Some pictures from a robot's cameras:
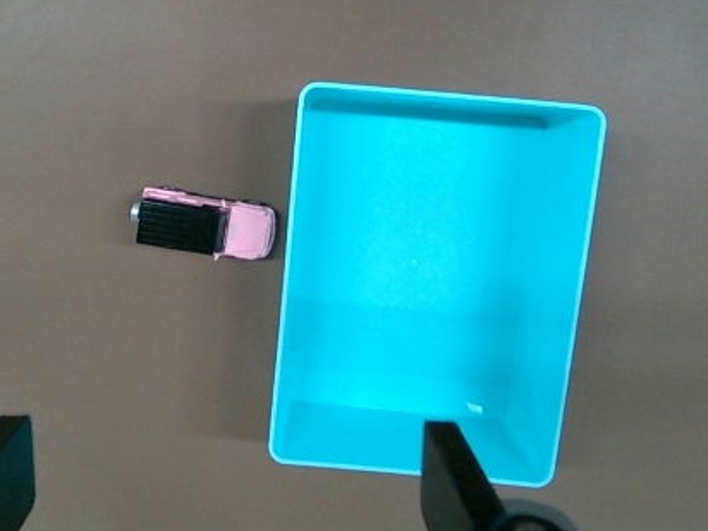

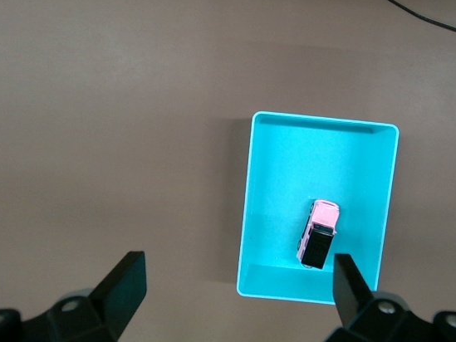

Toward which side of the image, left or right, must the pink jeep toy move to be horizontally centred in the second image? left
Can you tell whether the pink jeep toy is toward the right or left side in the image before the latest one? left
